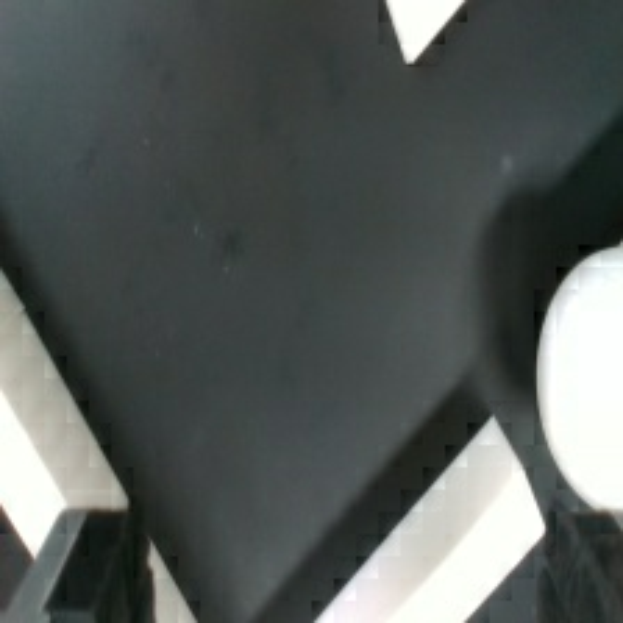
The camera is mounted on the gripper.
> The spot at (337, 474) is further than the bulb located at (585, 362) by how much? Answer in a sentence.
Depth difference is 0.049 metres.
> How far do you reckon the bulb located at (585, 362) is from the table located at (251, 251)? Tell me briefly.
Around 0.132 metres.
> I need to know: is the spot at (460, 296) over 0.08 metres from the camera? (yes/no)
Yes
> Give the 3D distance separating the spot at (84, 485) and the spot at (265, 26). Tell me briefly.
Around 0.131 metres, point to point.
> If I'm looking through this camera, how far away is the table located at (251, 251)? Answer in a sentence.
It's 0.190 metres away.
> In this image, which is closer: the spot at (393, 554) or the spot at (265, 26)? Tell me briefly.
Should be the spot at (265, 26).
